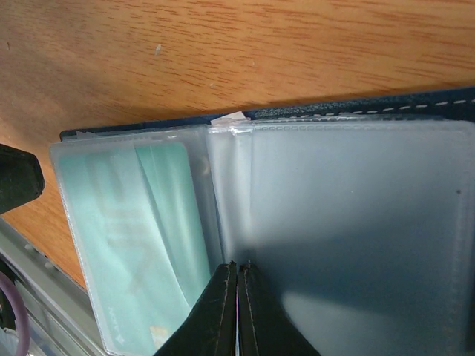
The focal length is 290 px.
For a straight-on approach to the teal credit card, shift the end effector 3.7 cm to the left and 2.2 cm up.
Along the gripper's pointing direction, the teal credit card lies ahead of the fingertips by 1.4 cm.
